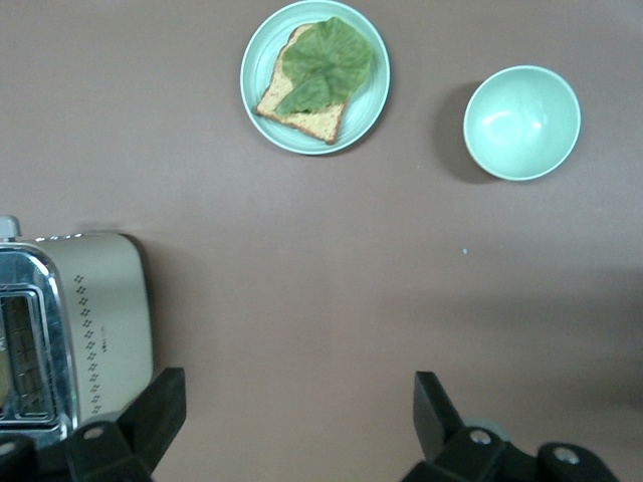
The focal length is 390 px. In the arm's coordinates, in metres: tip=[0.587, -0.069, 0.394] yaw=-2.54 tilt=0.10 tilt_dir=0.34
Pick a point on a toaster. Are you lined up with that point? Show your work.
Toaster: pixel (74, 310)
Spot straight below the gripper: (345, 271)
Error right in the image ≈ -0.294 m
Error up in the image ≈ -0.022 m
Image right, in the arm's axes = (cos(yaw), sin(yaw)) = (cos(-2.54), sin(-2.54)) = (-0.824, -0.566)
Image up, in the arm's axes = (-sin(yaw), cos(yaw)) = (0.566, -0.824)
Move = error right · image right + error up · image up = -0.294 · (-0.824, -0.566) + (-0.022) · (0.566, -0.824) = (0.230, 0.185) m
Goal = tip + move = (0.587, -0.069) + (0.230, 0.185) = (0.817, 0.116) m
Distance to move = √(0.230² + 0.185²) = 0.295 m
Lined up (within 0.02 m)? 0.295 ≥ 0.02, so no
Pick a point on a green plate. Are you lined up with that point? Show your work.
Green plate: pixel (365, 107)
Spot straight below the gripper: (345, 271)
Error right in the image ≈ 0.032 m
Error up in the image ≈ 0.223 m
Image right, in the arm's axes = (cos(yaw), sin(yaw)) = (cos(-2.54), sin(-2.54)) = (-0.824, -0.566)
Image up, in the arm's axes = (-sin(yaw), cos(yaw)) = (0.566, -0.824)
Move = error right · image right + error up · image up = 0.032 · (-0.824, -0.566) + 0.223 · (0.566, -0.824) = (0.100, -0.202) m
Goal = tip + move = (0.587, -0.069) + (0.100, -0.202) = (0.687, -0.271) m
Distance to move = √(0.100² + (-0.202)²) = 0.225 m
Lined up (within 0.02 m)? 0.225 ≥ 0.02, so no
